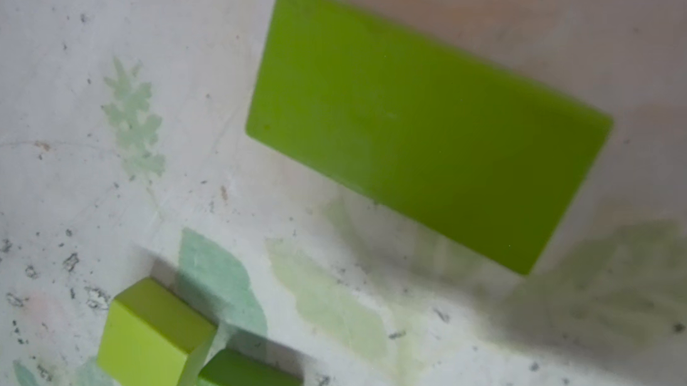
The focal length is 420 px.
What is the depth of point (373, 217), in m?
0.11
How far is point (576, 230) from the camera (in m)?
0.10
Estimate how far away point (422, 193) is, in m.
0.08
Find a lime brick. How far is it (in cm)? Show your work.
Location: (421, 129)
Endpoints: (265, 46), (572, 199)
Span in pixels = √((572 - 265)² + (199 - 46)²) = 343 px
Actual span ≈ 5.9 cm
Depth = focal length × actual span / span in pixels = 420 × 5.9 / 343 = 7.2 cm
